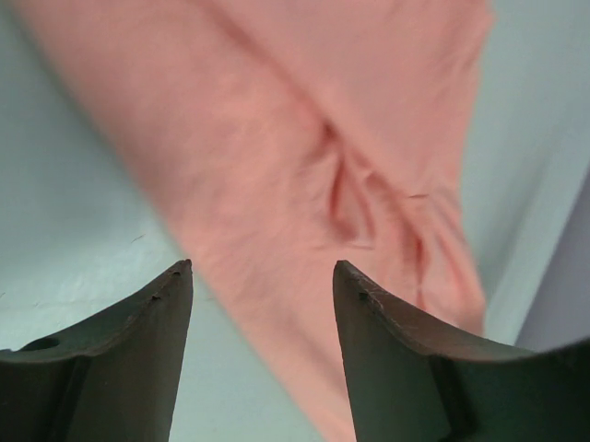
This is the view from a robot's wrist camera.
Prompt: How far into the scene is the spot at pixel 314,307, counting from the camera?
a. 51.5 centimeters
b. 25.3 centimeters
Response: b

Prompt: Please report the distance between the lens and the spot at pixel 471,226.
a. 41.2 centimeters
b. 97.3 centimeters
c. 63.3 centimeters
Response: a

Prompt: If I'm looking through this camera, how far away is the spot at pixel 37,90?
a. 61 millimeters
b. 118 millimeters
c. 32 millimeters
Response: b

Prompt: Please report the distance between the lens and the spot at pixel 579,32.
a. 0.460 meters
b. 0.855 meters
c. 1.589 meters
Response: a

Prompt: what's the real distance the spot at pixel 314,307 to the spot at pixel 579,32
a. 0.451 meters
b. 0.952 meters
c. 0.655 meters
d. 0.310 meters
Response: a

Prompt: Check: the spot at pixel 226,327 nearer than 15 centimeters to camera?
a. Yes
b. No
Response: b

